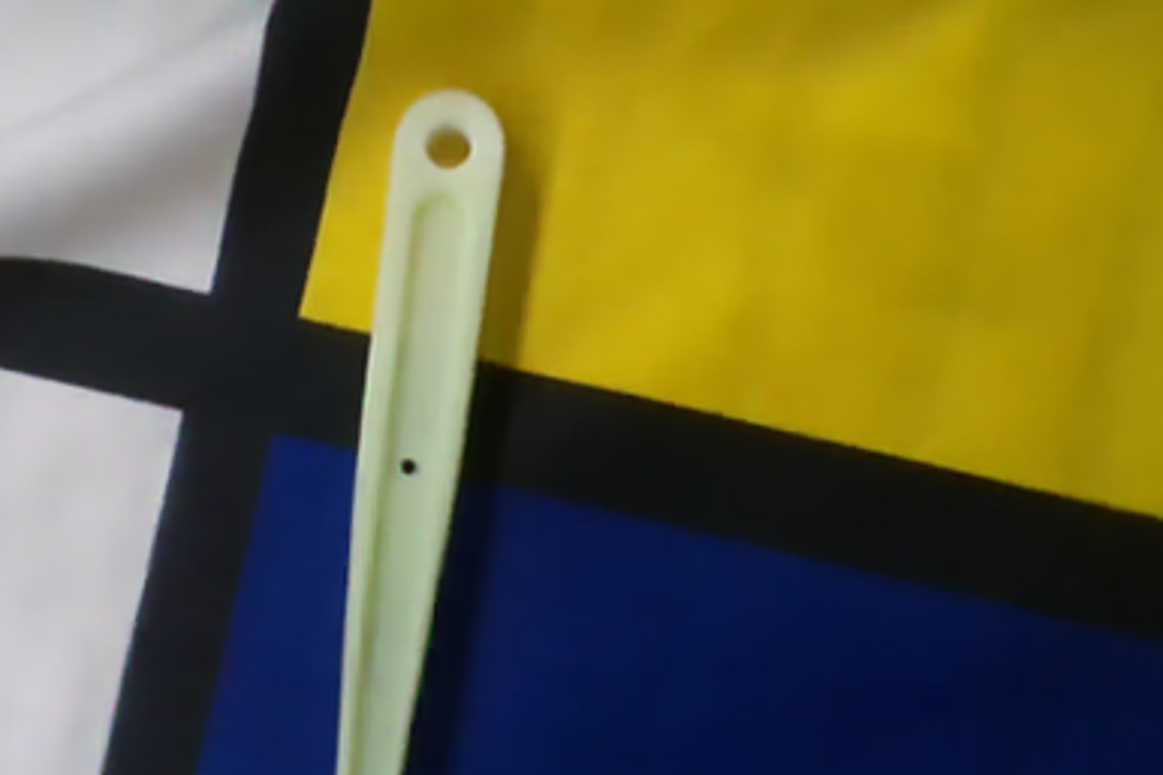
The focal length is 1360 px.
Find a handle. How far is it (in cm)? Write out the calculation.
Position in the image: (408, 453)
Edges: (353, 516), (449, 526)
Apparent size = sqrt((449 - 353)^2 + (526 - 516)^2) = 97 px
Physical size ≈ 2.1 cm
Depth = focal length * physical size / apparent size = 1360 * 2.1 / 97 = 29.4 cm
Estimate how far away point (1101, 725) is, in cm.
30.1
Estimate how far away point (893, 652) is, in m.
0.30
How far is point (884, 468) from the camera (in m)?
0.30
